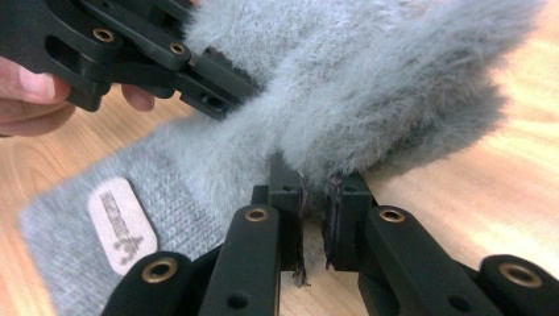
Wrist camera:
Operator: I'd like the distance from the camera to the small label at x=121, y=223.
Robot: 17.5 cm
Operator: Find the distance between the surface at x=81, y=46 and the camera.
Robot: 7.6 cm
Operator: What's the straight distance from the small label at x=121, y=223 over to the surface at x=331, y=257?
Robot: 14.6 cm
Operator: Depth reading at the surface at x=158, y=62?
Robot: 9.2 cm
